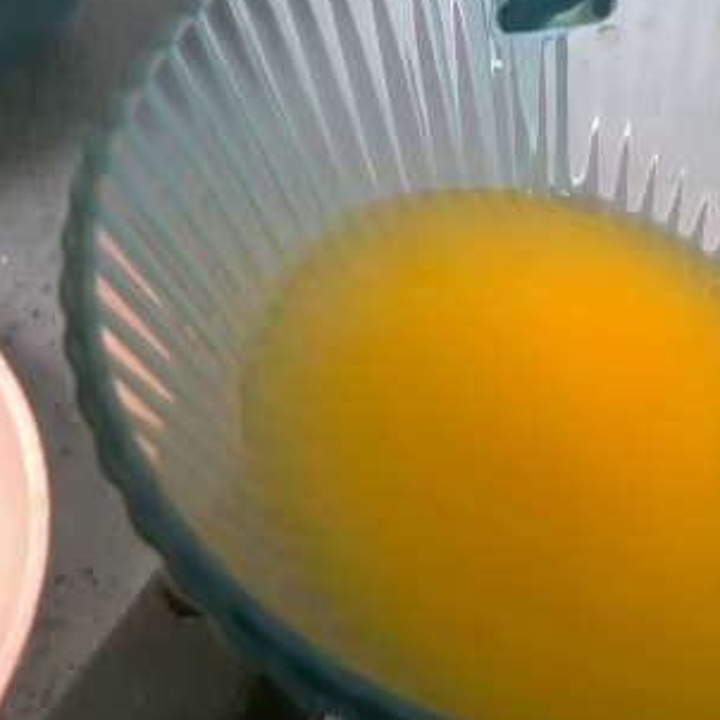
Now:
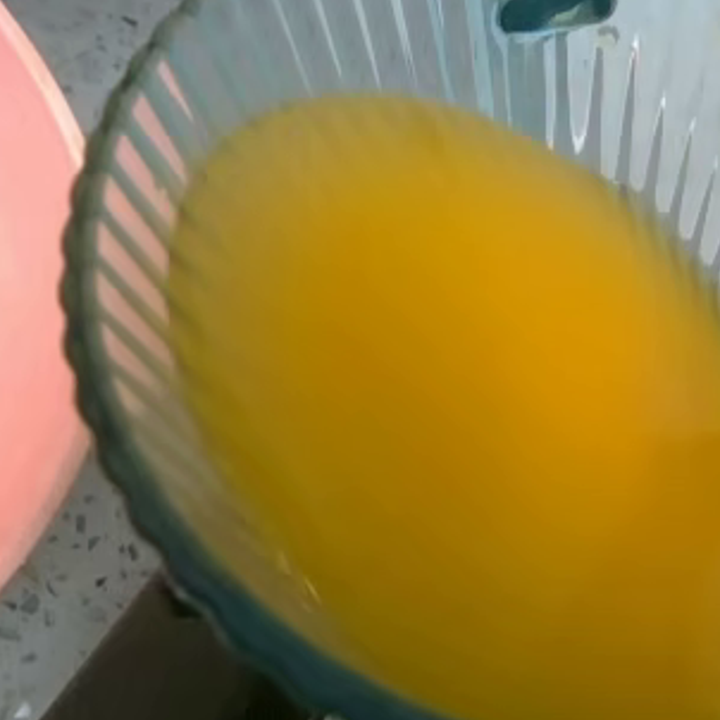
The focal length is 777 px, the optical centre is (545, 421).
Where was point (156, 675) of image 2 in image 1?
on the gripper
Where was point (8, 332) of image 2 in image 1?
out of view
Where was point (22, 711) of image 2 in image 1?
out of view
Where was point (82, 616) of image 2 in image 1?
out of view
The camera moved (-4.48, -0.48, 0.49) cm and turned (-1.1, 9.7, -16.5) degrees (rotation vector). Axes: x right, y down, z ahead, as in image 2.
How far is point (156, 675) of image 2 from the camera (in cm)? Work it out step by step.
Same point in image 1: it moves with the camera, so can't triangulate
Depth ≈ 7.3 cm
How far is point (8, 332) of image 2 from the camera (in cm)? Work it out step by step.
Same point in image 1: out of view, so can't triangulate
Depth ≈ 12.0 cm
